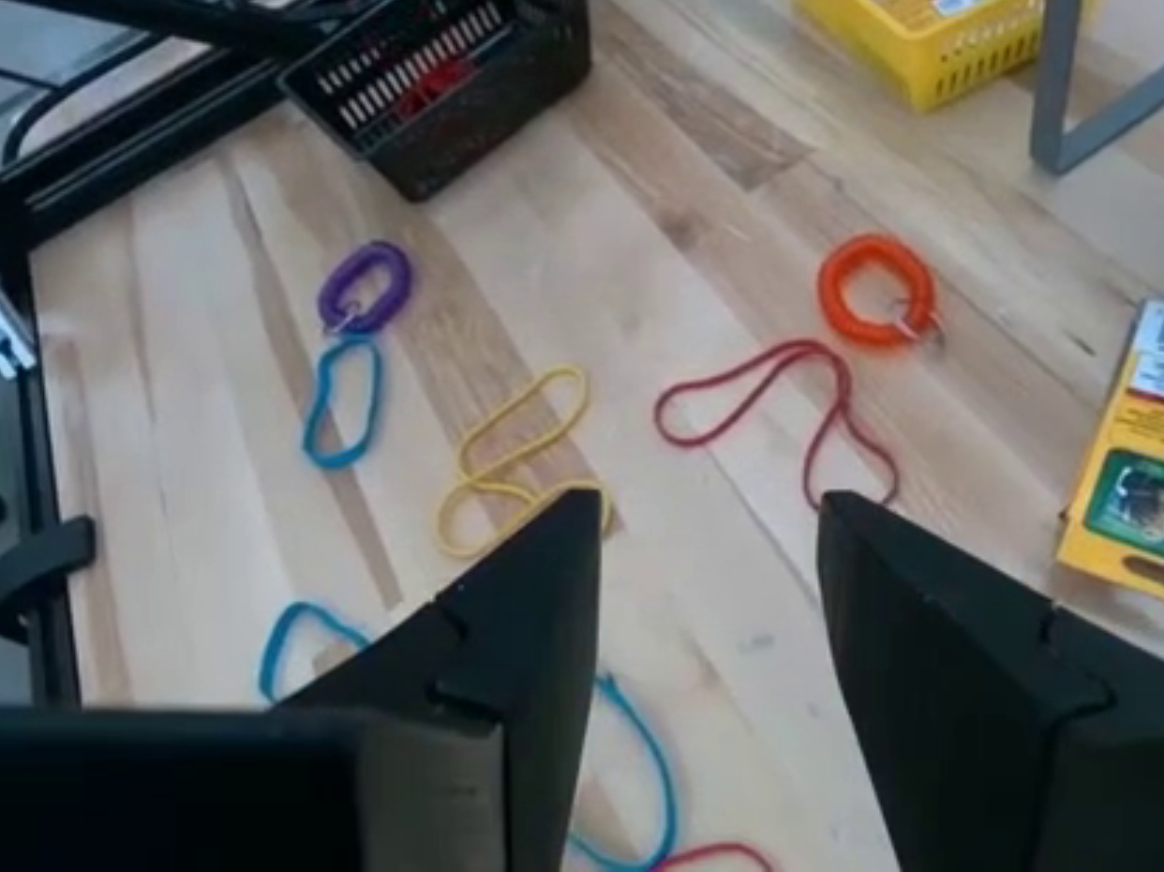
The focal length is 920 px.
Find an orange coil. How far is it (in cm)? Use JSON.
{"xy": [878, 251], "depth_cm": 38.9}
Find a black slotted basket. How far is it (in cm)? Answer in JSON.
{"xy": [420, 43], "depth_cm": 54.8}
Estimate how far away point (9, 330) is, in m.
0.51
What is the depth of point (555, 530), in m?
0.09
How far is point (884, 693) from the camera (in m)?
0.09
